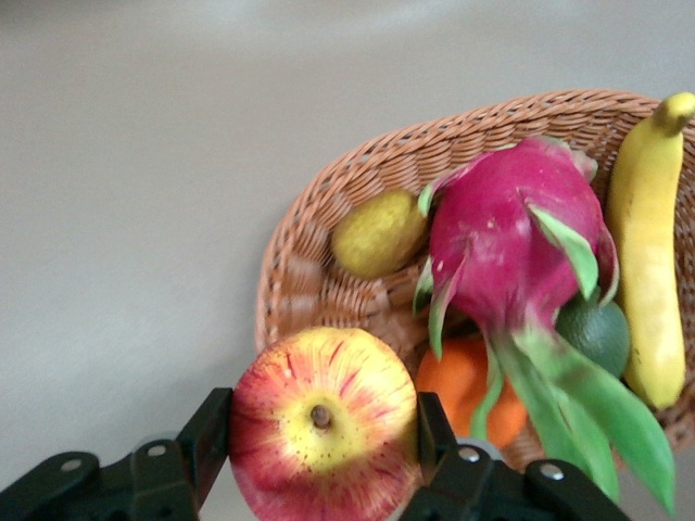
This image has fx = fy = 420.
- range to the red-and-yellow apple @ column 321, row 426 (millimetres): 135
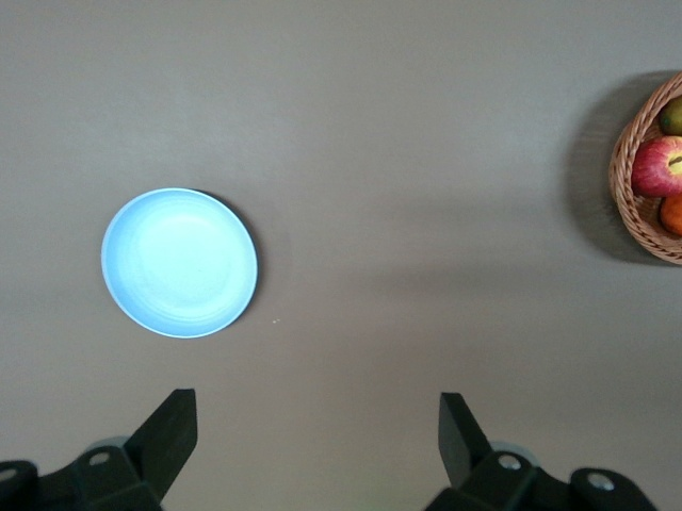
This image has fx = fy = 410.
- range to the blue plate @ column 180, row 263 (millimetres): 547
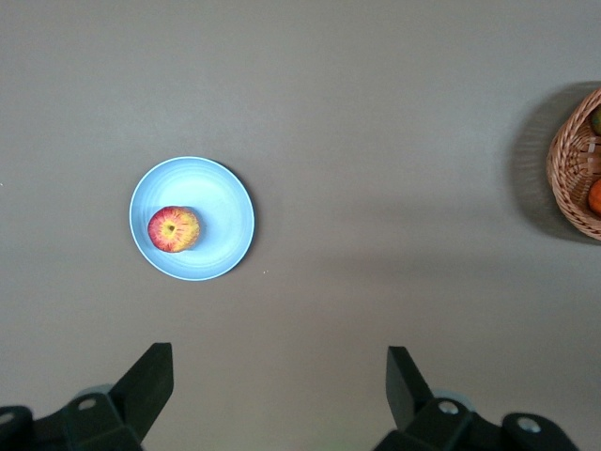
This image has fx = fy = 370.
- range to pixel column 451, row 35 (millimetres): 547
